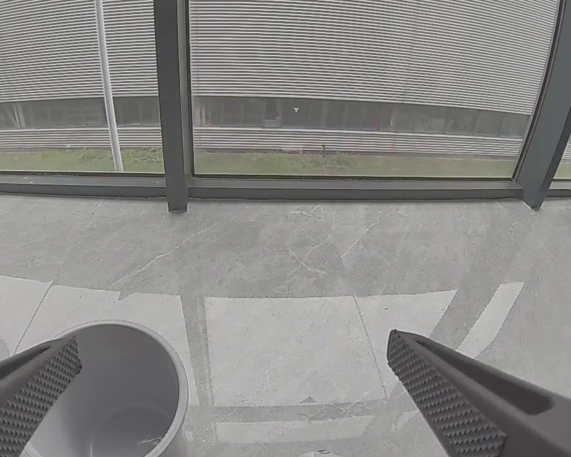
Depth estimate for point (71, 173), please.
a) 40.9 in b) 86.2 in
a
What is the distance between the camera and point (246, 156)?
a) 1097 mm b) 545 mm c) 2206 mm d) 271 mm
a
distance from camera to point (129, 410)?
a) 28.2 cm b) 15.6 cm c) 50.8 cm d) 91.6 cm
c
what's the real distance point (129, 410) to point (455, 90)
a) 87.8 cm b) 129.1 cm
b
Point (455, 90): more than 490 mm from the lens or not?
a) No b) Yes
b
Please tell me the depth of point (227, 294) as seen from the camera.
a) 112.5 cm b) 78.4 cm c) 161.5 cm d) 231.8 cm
b
